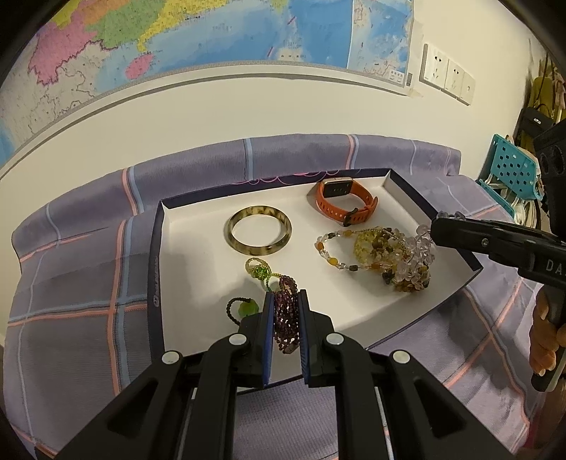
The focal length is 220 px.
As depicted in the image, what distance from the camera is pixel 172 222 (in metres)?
0.21

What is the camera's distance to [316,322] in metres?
0.09

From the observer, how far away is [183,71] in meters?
0.17

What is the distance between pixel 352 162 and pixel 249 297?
283mm

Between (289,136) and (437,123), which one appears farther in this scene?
(437,123)

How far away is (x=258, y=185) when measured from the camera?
0.23 meters

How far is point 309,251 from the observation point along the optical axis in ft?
0.65

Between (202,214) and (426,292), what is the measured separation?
242mm

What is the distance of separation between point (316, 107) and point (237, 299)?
28.2 centimetres

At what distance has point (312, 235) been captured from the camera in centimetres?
21.2

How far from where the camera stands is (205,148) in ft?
0.84

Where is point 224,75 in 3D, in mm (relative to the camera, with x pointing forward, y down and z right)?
(199, -207, -72)

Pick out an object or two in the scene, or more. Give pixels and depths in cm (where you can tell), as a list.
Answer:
- teal basket (509, 170)
- white tray (198, 255): 18.8 cm
- dark purple bead bracelet (285, 318)
- tortoiseshell bangle (260, 230)
- orange watch (345, 202): 25.1 cm

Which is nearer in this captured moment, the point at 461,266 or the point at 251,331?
the point at 251,331

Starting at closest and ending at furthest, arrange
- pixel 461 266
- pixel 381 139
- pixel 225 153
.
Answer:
pixel 461 266
pixel 225 153
pixel 381 139

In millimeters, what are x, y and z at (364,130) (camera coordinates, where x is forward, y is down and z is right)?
(322, -199, 140)

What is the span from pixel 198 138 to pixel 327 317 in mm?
269

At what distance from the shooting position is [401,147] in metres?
0.34
